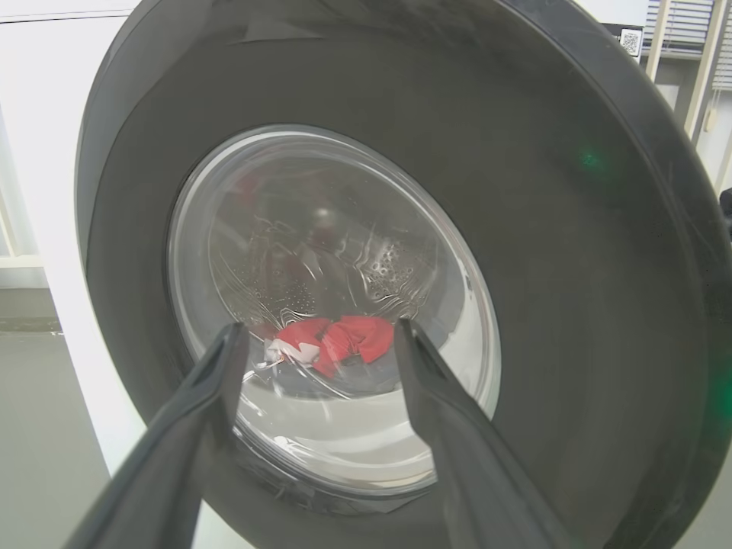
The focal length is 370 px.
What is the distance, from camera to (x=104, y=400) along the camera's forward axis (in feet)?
1.37

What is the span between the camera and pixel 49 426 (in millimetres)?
782

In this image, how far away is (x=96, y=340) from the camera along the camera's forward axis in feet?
1.27

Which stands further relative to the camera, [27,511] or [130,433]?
[27,511]

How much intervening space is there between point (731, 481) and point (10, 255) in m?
2.08

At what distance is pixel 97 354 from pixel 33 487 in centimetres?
52.2

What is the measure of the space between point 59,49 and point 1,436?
0.92 metres

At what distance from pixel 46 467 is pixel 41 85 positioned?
2.523 feet

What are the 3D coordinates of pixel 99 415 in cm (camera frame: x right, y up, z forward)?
(-33.3, -17.7, 42.5)

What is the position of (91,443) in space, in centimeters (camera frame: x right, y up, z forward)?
(-60.3, -37.2, 74.0)

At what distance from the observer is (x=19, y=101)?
31.2cm

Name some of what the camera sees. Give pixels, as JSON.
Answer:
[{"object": "glass", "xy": [334, 342]}]

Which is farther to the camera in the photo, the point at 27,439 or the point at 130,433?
the point at 27,439

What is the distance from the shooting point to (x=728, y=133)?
4.766 ft

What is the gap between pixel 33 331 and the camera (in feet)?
3.93

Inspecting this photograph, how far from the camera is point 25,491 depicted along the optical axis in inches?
24.37

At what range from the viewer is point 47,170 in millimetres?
332
